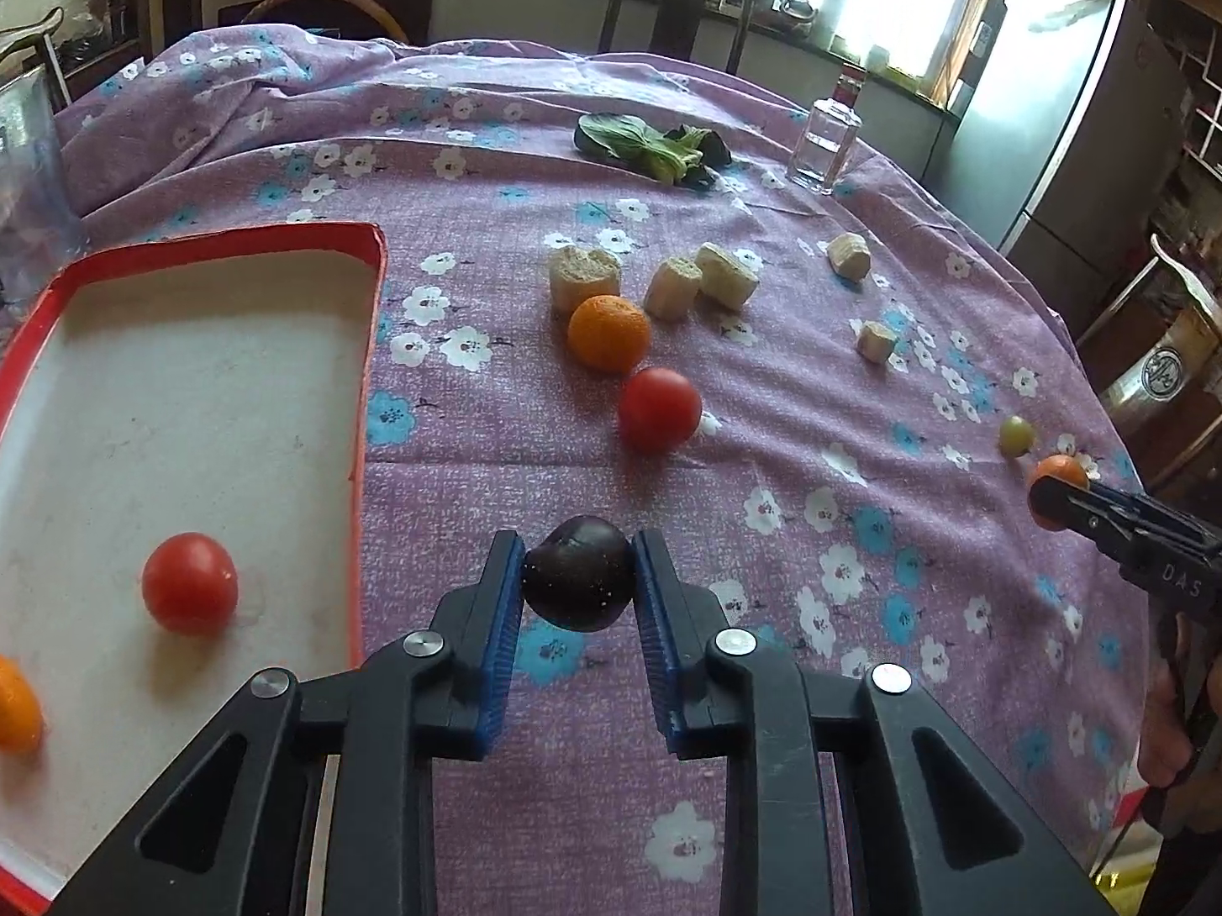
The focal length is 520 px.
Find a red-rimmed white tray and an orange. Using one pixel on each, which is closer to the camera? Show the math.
Red-rimmed white tray: pixel (180, 386), depth ≈ 17.7 cm
Orange: pixel (609, 329), depth ≈ 21.1 cm
Compare the depths: 17.7 < 21.1
Closer to the camera: red-rimmed white tray
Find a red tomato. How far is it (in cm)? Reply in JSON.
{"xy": [189, 580], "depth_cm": 11.2}
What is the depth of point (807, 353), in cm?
26.7
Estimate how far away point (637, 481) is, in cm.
19.4
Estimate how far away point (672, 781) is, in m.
0.126
